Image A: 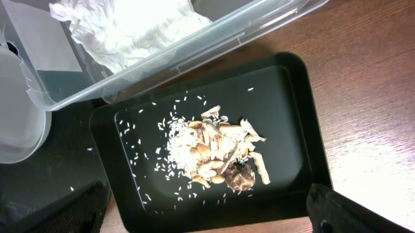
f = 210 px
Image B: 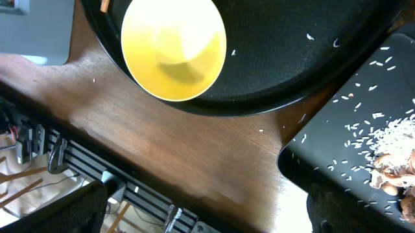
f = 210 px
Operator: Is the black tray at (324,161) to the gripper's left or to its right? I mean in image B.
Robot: right
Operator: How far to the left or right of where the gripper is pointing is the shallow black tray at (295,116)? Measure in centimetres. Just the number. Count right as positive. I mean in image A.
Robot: 11.1
